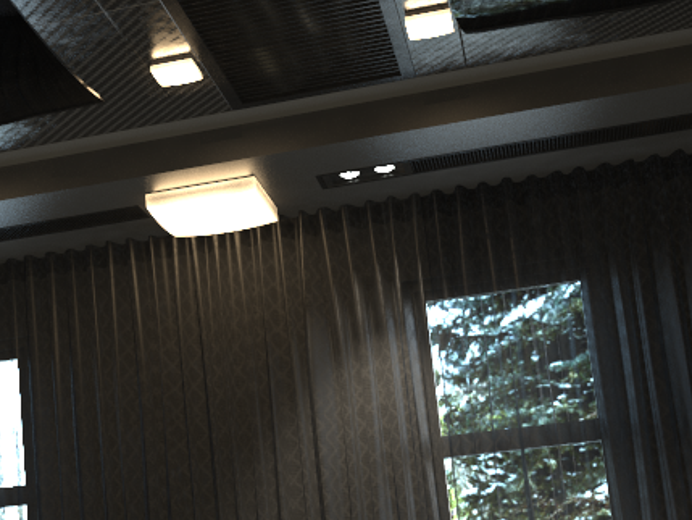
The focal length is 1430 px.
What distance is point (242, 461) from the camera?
261 inches

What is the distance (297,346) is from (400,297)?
0.52 metres

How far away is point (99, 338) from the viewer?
6756 millimetres

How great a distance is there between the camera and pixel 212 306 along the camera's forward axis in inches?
268

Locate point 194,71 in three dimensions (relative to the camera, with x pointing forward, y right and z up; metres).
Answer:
(5.43, -0.57, 0.70)

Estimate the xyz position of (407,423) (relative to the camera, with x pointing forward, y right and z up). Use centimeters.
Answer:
(654, 28, -74)

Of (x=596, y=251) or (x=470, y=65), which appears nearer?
(x=470, y=65)

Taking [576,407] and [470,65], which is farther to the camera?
[576,407]

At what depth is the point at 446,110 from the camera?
6012 millimetres

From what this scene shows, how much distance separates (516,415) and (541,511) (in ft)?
1.40

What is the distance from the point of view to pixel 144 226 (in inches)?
270

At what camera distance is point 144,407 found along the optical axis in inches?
260

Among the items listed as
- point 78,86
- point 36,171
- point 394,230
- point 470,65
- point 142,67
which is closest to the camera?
point 78,86

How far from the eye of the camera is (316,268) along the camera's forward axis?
676cm

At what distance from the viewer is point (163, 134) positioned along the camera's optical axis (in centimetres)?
614

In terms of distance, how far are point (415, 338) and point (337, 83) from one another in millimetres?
1349

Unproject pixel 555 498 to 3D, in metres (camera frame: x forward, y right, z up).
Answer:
(6.40, 0.92, -1.05)

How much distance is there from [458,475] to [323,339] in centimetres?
87

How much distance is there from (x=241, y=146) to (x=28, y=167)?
96 cm

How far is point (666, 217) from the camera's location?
21.3 feet

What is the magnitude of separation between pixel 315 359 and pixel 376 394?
0.32 metres

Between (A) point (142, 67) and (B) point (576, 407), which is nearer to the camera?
(A) point (142, 67)

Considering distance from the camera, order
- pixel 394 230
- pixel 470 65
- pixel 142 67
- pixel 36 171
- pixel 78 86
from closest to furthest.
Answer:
pixel 78 86 < pixel 142 67 < pixel 470 65 < pixel 36 171 < pixel 394 230
